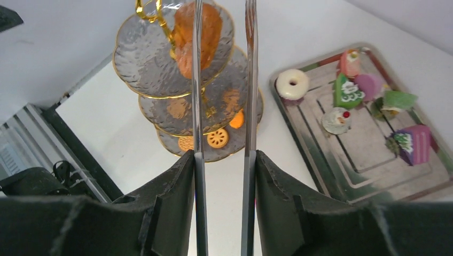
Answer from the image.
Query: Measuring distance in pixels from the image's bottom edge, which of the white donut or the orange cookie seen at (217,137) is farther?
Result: the white donut
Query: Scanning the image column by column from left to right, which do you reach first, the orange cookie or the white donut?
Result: the orange cookie
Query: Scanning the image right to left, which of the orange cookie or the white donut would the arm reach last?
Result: the orange cookie
